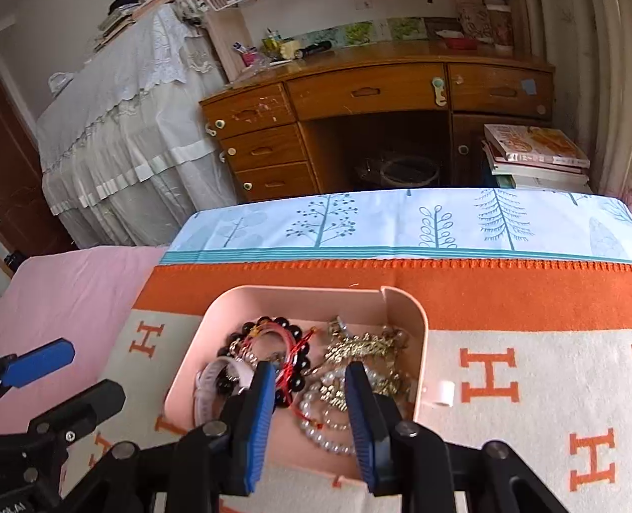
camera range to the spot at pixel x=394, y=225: 33 centimeters.
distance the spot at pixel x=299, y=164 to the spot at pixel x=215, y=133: 34 centimeters.
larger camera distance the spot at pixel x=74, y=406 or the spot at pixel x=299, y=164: The spot at pixel x=299, y=164.
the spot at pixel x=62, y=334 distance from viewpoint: 58 centimeters.
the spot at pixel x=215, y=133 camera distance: 106 centimeters.
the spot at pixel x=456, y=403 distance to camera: 18 centimeters.
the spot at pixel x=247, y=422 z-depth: 8 centimeters.
